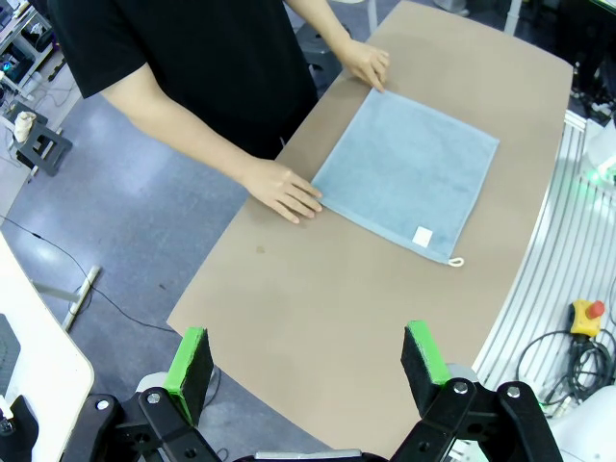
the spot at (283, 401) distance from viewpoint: 64 cm
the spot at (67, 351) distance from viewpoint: 78 cm
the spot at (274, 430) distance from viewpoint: 144 cm
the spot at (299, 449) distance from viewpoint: 139 cm
